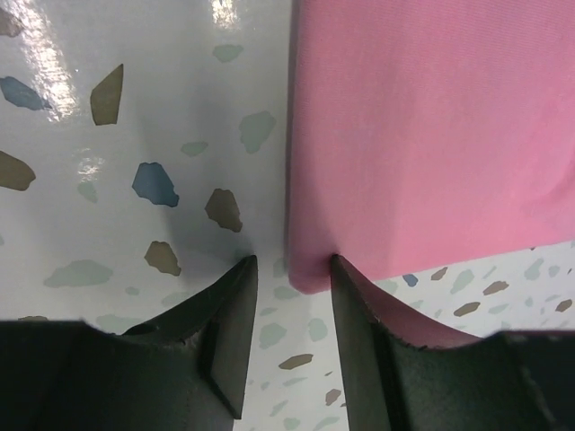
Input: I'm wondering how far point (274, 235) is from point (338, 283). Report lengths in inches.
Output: 1.4
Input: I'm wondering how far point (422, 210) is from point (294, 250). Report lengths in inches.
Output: 2.4
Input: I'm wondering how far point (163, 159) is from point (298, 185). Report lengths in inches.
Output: 1.9
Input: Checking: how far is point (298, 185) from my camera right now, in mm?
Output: 133
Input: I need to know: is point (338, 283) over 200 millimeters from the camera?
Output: No.
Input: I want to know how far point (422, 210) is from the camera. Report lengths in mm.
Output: 161
